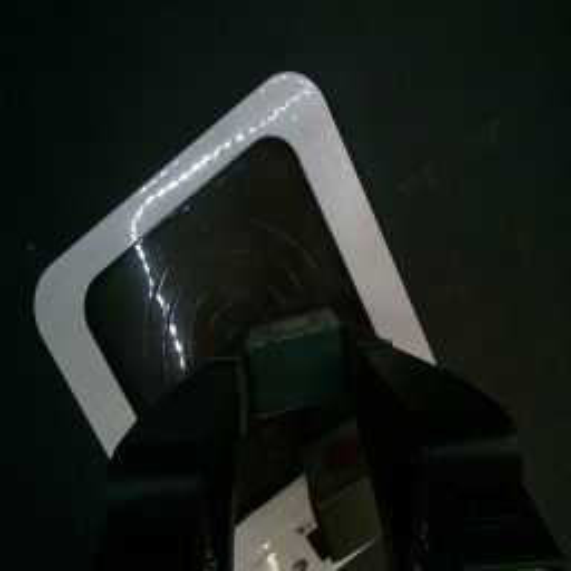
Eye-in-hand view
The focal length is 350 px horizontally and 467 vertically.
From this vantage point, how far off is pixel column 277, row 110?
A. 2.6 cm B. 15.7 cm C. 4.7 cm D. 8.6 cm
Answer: B
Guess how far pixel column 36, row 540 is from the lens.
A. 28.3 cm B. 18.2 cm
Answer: B
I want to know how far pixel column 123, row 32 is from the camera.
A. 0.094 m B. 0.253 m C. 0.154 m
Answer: C
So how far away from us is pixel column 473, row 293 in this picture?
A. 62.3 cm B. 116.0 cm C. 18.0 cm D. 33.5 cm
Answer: C
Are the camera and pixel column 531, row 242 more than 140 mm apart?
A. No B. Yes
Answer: B
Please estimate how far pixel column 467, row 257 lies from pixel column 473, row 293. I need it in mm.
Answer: 15 mm
